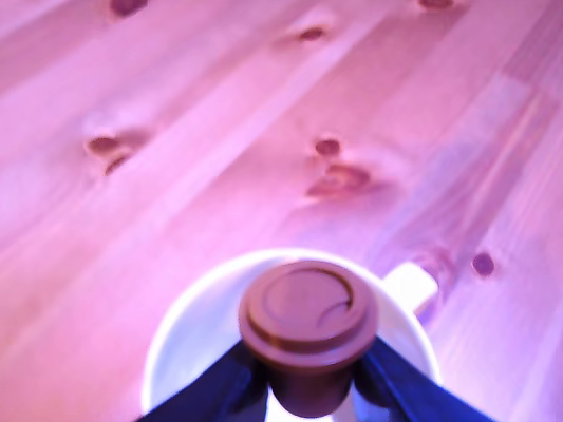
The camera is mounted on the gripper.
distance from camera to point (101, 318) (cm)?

Point (101, 318) is at a depth of 21.8 cm.

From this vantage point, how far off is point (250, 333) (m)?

The z-distance from the camera to point (250, 333) is 0.096 m.

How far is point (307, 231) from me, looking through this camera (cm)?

The estimated depth of point (307, 231) from the camera is 25.0 cm.

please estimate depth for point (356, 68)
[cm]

Point (356, 68) has a depth from the camera of 32.5 cm.

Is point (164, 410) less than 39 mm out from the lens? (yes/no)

no

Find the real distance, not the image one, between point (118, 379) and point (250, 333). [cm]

The distance separating point (118, 379) and point (250, 333) is roughly 13.3 cm.

